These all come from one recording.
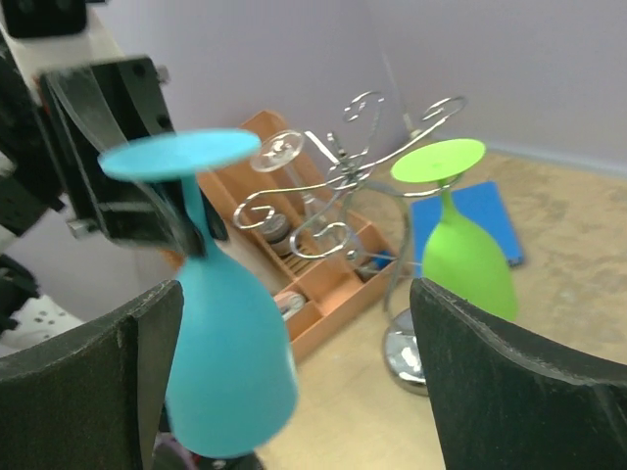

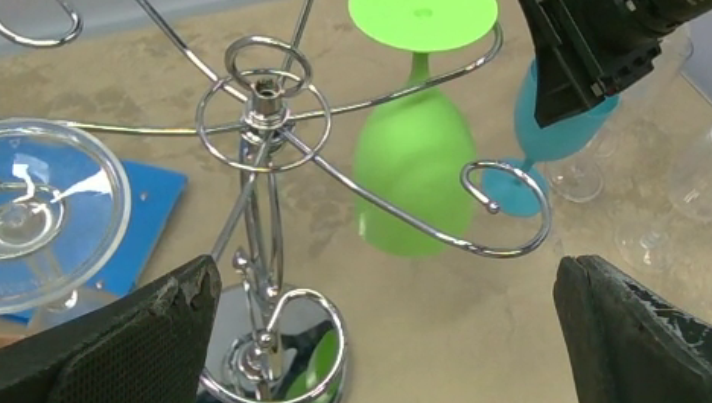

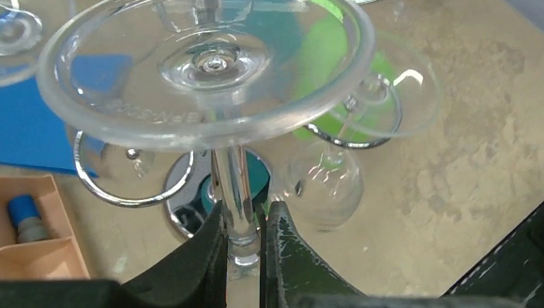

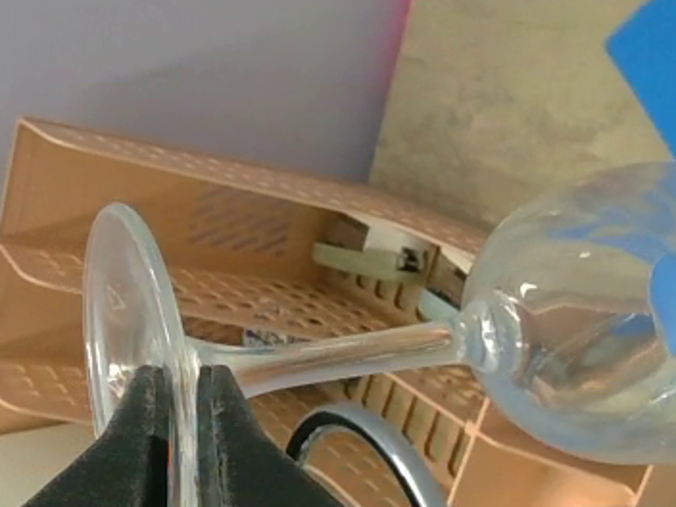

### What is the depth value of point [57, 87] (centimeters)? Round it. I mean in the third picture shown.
7

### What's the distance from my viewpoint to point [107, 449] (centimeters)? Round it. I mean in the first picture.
9

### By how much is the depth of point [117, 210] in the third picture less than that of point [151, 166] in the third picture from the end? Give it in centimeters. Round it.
13

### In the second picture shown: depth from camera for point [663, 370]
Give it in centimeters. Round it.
9

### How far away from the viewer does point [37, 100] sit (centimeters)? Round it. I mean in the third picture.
55

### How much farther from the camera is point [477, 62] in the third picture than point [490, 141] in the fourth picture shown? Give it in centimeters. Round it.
9

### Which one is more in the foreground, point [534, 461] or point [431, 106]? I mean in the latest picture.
point [534, 461]

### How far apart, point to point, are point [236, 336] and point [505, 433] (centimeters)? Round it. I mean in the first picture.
16

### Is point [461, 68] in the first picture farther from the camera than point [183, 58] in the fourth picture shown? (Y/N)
Y.

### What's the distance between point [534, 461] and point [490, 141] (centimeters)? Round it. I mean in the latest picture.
21

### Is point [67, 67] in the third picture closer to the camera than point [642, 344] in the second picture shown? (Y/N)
Y.

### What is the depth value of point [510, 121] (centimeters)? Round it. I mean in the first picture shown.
82

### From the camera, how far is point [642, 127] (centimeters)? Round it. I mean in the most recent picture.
49

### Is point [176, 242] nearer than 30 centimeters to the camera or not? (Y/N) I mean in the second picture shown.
N.

